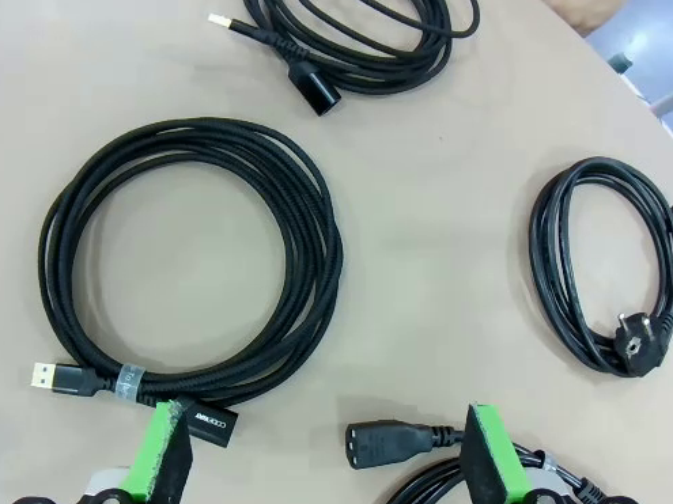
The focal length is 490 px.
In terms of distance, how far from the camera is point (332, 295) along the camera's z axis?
251mm

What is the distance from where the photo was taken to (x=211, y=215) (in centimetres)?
25.3

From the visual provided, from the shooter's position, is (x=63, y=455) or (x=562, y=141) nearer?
(x=63, y=455)

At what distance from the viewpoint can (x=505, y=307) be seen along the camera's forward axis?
0.282m

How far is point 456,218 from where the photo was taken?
0.285 m

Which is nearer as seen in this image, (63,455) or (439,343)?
(63,455)

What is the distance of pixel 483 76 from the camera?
311 millimetres

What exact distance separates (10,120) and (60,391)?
16.1 cm

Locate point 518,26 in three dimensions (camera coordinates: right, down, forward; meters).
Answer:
(0.138, -0.172, 0.330)

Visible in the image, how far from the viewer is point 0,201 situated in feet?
0.748

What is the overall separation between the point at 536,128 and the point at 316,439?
0.803 feet

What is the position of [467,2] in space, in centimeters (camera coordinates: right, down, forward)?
(9.7, -18.4, 32.2)

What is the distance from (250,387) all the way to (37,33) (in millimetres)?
254

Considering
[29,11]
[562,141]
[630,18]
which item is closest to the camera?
[29,11]

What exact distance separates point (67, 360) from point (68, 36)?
0.196 meters

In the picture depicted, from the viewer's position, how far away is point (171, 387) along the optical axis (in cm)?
21.7

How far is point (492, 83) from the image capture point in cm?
31.1
